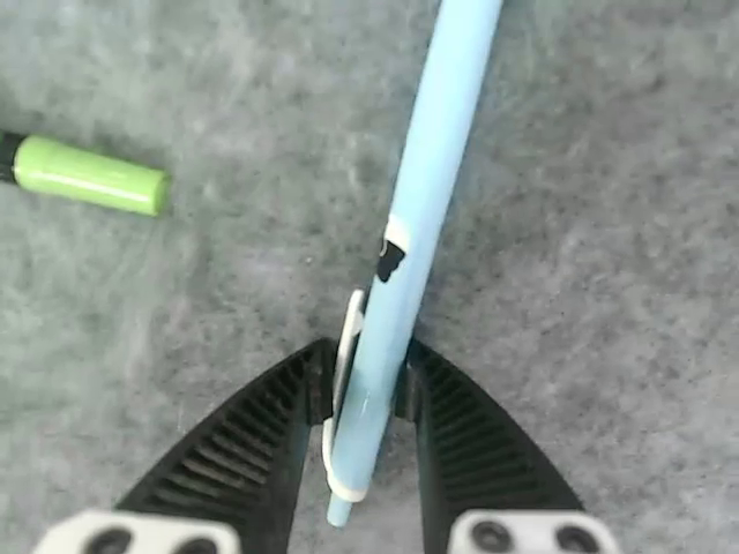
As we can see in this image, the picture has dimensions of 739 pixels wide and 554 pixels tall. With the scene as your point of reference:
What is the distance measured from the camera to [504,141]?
0.108 m

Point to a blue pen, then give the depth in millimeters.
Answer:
(423, 218), 101 millimeters

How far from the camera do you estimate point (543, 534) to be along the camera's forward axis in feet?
0.239

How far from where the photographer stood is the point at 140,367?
4.73 inches

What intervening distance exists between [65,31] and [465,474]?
0.110 meters

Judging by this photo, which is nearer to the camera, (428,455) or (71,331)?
(428,455)

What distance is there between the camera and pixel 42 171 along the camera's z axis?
99 millimetres

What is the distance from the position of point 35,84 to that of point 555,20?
102mm

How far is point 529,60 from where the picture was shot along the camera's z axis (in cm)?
10.4

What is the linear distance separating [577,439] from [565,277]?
0.044 meters

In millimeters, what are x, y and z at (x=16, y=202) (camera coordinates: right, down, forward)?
(-75, -16, 108)

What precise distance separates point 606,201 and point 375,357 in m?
0.060

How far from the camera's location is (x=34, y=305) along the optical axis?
0.377 feet

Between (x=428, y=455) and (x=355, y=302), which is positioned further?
(x=355, y=302)

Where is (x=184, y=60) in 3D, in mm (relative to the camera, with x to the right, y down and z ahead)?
(-38, -42, 101)

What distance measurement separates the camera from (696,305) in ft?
0.399

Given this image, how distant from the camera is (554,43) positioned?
0.103 metres
